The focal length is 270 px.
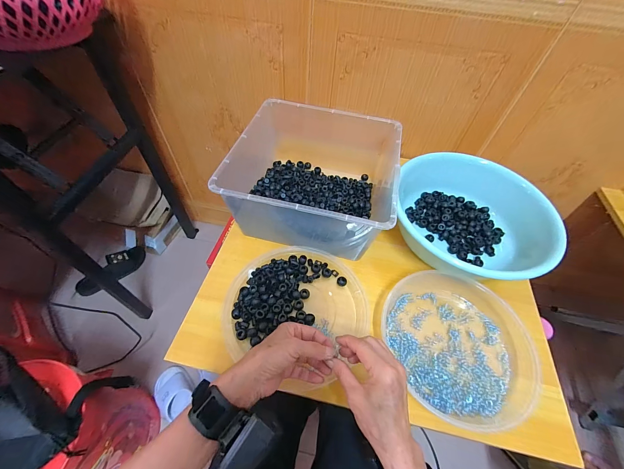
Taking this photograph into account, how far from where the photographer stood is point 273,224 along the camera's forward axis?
1.719ft

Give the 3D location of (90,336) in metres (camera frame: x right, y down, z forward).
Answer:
(-0.716, 0.329, 0.866)

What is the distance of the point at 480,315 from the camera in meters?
0.464

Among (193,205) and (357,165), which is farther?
(193,205)

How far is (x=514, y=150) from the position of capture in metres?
0.643

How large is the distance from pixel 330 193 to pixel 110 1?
630mm

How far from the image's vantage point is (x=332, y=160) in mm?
675

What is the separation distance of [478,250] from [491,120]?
0.311 m

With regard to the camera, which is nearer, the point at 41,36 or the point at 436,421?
the point at 436,421

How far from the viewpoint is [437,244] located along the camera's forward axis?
1.814 feet

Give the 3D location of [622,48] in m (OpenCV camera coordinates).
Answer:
(0.550, -0.329, 0.473)

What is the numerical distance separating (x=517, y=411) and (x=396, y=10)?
68.4 cm

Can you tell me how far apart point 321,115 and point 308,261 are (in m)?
0.348

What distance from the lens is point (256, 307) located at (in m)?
0.437

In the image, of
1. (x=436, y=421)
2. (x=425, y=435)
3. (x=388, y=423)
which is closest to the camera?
(x=388, y=423)

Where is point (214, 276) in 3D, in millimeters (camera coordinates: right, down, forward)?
(-176, 76, 484)

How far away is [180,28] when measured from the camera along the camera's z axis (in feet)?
1.936

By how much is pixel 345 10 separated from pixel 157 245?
37.98 inches

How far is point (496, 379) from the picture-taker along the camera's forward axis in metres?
0.405

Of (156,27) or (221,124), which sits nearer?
(156,27)

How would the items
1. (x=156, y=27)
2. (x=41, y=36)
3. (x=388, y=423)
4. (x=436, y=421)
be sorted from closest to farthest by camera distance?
(x=388, y=423) < (x=436, y=421) < (x=41, y=36) < (x=156, y=27)

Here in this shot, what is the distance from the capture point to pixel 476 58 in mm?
526

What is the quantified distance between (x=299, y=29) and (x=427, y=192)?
439 mm
